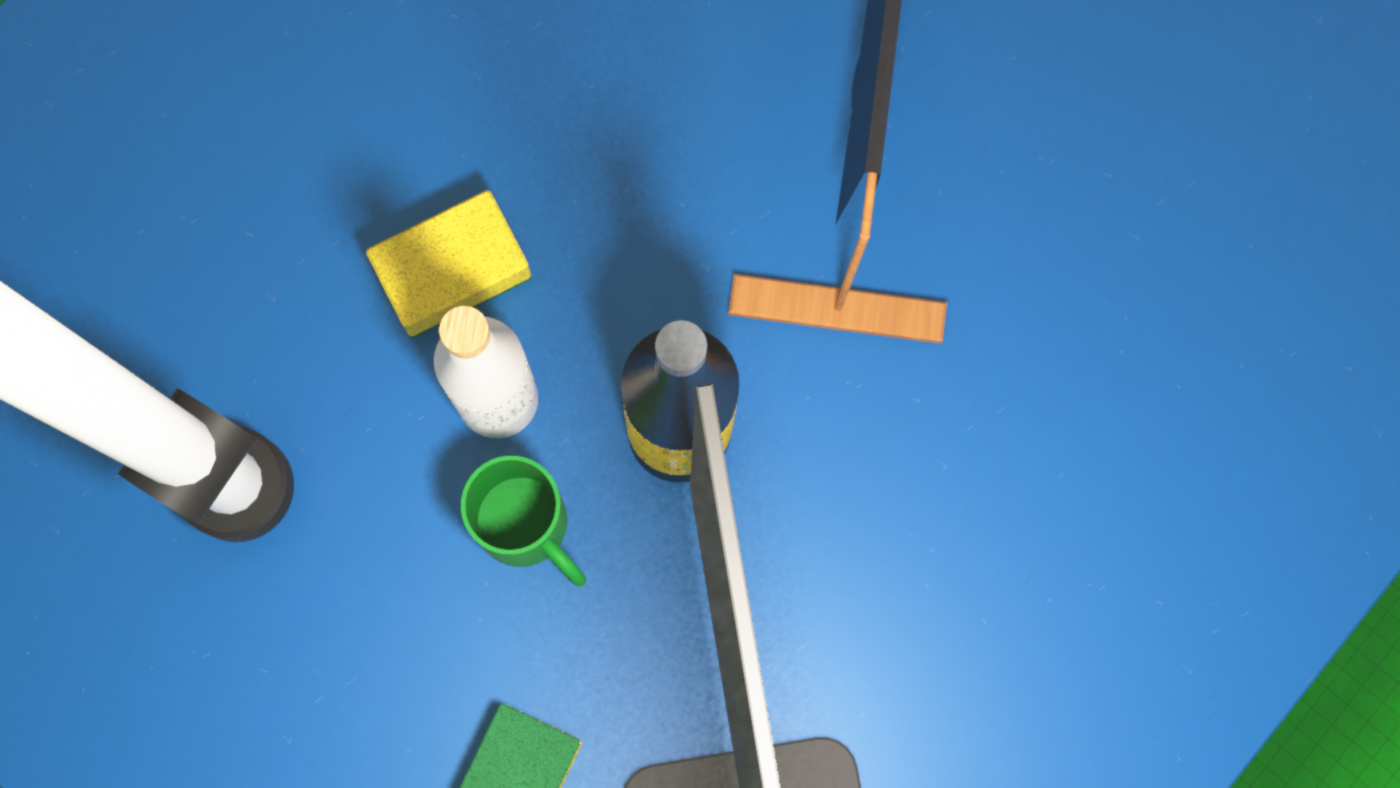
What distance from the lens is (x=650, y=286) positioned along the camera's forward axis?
4.636 feet

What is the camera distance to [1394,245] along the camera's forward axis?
1.427m

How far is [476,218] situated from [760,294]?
216 mm

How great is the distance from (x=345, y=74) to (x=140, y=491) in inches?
13.78

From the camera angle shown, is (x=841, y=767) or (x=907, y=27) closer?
(x=841, y=767)

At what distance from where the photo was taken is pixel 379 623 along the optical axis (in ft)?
4.474

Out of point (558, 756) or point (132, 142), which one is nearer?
point (558, 756)

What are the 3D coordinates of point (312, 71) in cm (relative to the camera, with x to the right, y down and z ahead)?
(-29.6, -24.6, 144.1)

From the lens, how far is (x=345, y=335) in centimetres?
140.3

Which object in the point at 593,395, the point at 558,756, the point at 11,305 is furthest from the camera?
the point at 593,395

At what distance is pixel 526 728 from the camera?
1.316 metres

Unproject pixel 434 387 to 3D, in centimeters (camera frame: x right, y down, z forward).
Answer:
(-19.7, -0.5, 139.7)

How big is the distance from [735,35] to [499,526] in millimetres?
418

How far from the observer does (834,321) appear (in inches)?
55.03

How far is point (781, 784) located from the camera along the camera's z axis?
1337 millimetres

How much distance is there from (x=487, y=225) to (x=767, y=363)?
23.0 cm

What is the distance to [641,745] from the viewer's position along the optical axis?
135.0cm
